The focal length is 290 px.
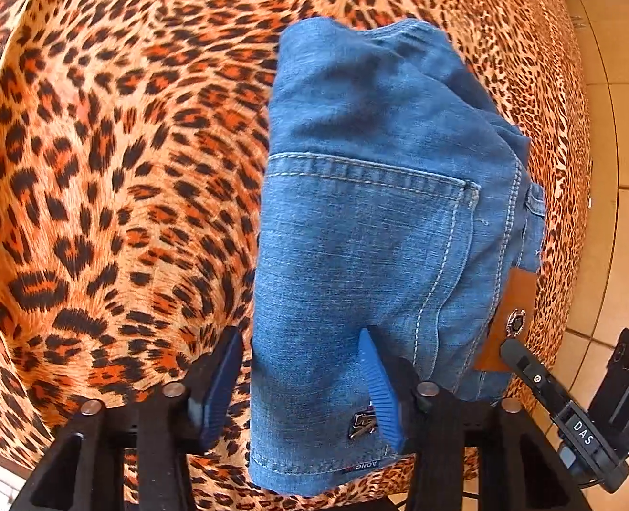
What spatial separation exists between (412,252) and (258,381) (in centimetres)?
9.0

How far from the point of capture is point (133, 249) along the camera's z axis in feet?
0.403

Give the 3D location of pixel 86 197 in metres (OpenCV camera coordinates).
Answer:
(-0.110, -0.029, 0.109)

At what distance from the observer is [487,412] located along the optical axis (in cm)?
6.7

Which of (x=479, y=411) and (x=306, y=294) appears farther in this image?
(x=306, y=294)

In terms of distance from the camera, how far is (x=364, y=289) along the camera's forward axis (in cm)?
12.3

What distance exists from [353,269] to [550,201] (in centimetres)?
34.4

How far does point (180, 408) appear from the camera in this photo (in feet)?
0.218

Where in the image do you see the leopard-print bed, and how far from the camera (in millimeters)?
(100,159), 109 millimeters

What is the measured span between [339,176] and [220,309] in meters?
0.090

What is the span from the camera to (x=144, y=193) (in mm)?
121

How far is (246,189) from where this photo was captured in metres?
0.140

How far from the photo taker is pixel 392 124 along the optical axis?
0.394 feet

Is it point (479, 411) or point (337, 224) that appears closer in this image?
point (479, 411)

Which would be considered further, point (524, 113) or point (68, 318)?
point (524, 113)

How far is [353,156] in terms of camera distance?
0.370ft

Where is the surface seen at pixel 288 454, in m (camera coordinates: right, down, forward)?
(-0.012, 0.102, 0.125)

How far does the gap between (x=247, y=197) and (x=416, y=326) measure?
0.347ft
